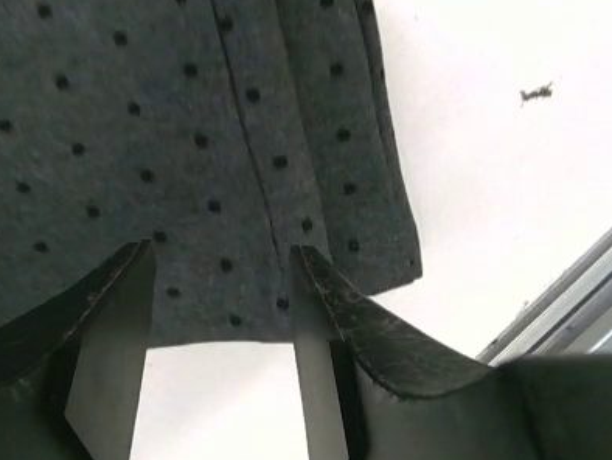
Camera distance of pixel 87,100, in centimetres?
That's 17.5 centimetres.

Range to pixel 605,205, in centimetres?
Estimated at 25.1 centimetres.

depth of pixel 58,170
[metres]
Maybe 0.182 metres.

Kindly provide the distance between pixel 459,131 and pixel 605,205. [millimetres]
Approximately 74 millimetres.

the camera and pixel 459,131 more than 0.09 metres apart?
yes

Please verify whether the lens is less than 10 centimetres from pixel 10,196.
no

